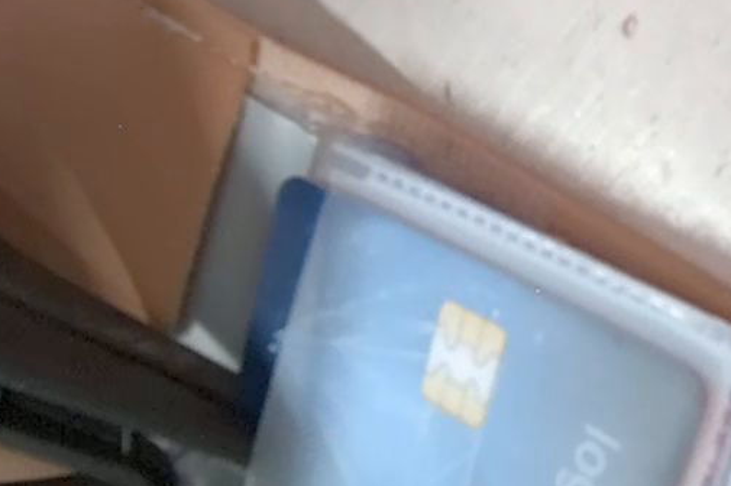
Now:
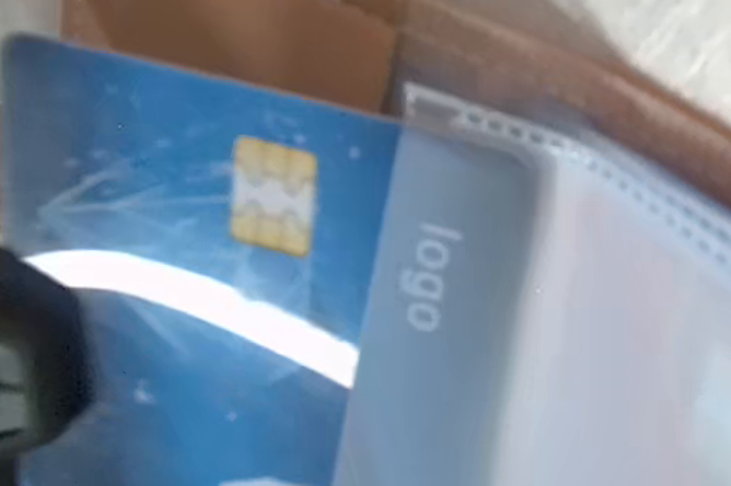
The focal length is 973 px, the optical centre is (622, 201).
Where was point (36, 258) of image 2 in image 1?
moved
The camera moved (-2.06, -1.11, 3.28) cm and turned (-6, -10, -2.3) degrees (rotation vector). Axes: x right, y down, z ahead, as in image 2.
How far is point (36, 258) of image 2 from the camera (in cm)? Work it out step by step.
Match in image 1: it moved, so can't triangulate
Depth ≈ 10.5 cm
